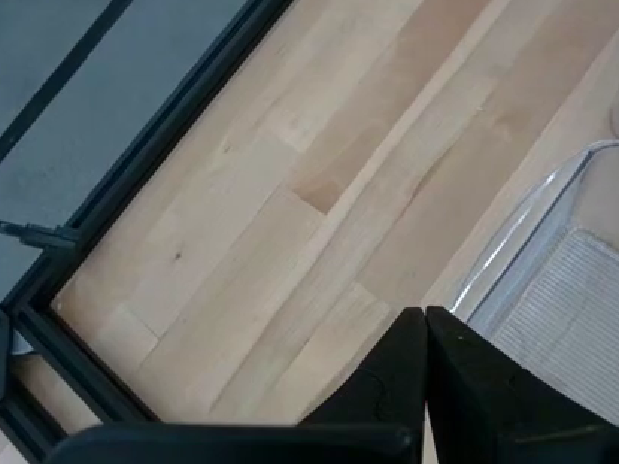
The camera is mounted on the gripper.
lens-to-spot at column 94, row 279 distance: 41 cm
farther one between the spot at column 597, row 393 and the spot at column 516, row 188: the spot at column 516, row 188
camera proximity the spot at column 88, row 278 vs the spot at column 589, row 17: the spot at column 589, row 17
